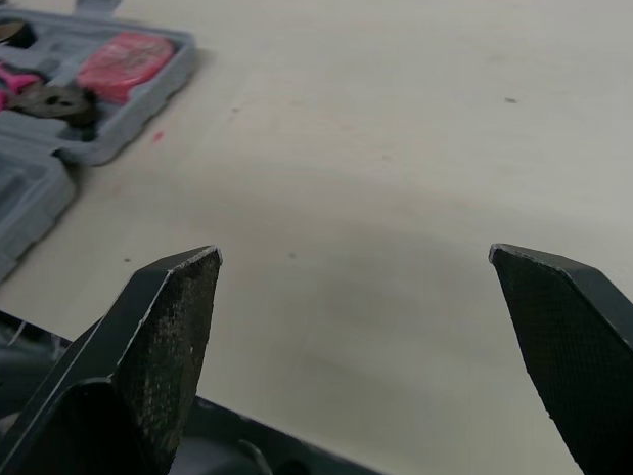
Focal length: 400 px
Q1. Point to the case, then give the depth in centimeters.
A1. <114, 113>, 25.3 centimetres

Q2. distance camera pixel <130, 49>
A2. 27.1 centimetres

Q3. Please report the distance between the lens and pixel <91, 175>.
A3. 22.5 centimetres

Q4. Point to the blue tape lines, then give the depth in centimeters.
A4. no blue tape lines visible

